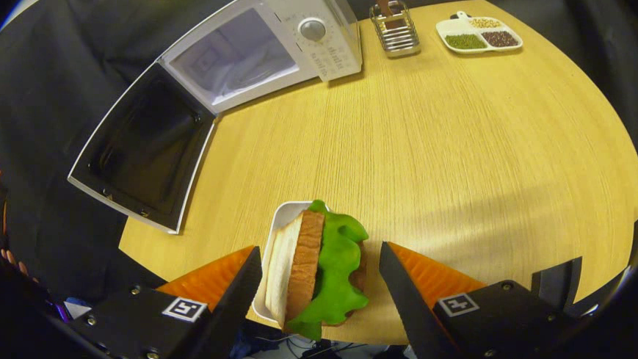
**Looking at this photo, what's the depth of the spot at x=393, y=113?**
roughly 31.4cm

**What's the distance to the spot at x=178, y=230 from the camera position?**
roughly 37.9cm

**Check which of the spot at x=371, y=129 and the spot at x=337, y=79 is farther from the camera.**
the spot at x=337, y=79

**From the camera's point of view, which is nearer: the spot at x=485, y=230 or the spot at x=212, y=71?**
the spot at x=485, y=230

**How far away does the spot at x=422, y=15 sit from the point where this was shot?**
roughly 42.8cm

